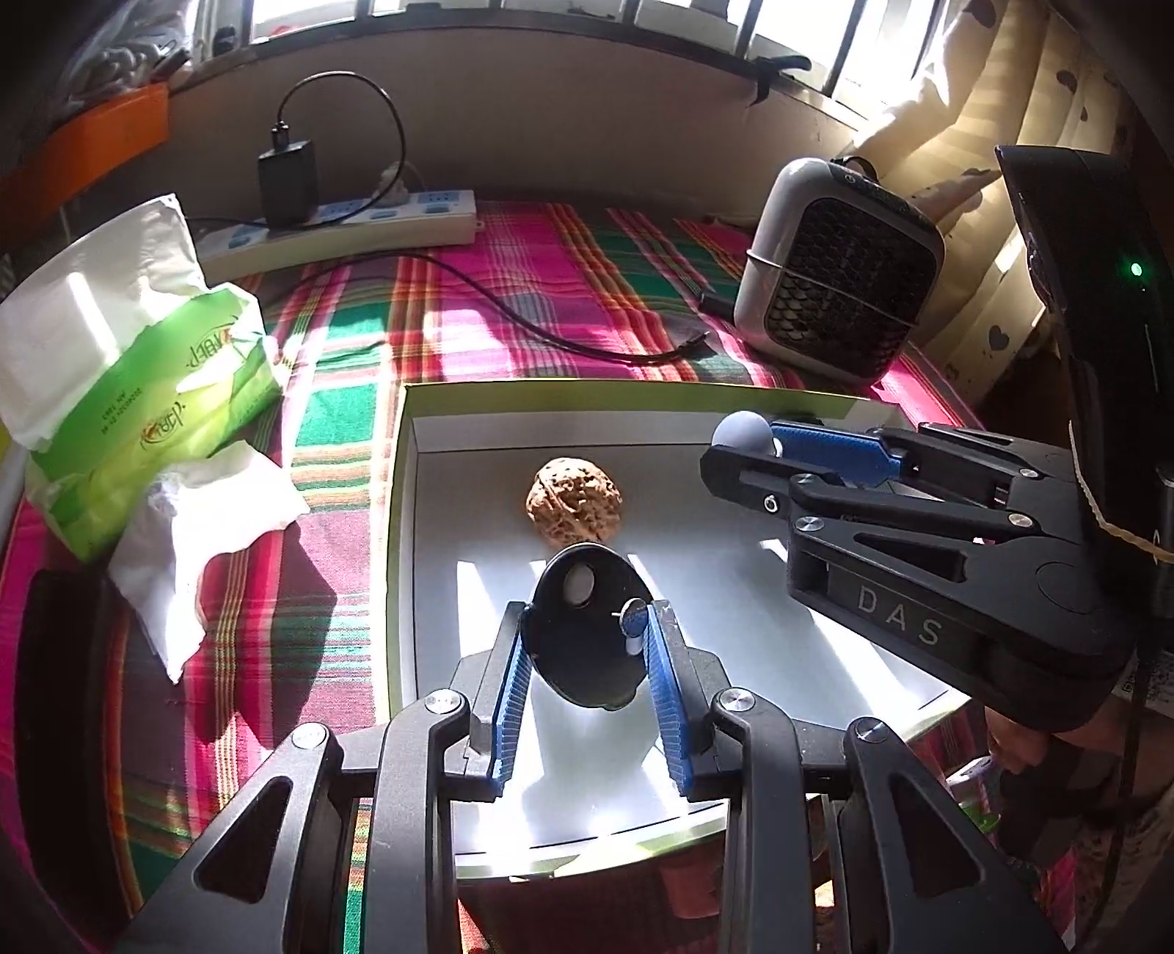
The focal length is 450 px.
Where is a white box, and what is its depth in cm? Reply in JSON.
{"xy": [733, 586], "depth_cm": 15.7}
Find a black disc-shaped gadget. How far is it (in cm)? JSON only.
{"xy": [588, 635], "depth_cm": 10.8}
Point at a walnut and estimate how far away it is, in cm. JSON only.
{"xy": [574, 507], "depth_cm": 13.9}
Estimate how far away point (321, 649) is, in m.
0.119
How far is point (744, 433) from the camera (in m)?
0.150
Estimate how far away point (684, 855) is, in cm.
9.0
